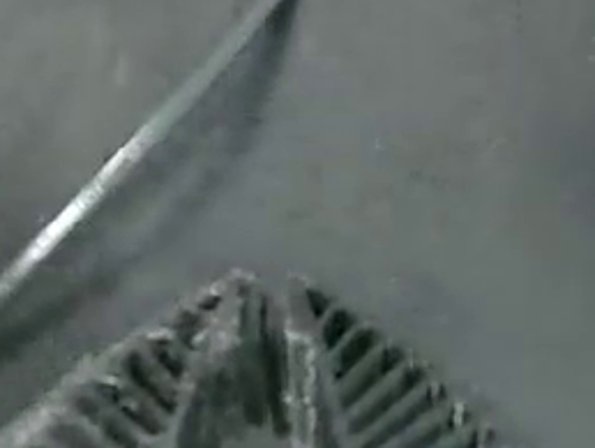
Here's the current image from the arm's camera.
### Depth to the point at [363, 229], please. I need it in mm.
219 millimetres

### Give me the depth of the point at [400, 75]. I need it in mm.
218 millimetres

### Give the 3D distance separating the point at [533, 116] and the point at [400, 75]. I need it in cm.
2.9 centimetres

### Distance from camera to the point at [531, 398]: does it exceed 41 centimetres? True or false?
false

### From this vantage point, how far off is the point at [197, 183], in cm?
22.1 centimetres

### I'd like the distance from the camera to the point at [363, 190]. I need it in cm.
21.9 centimetres

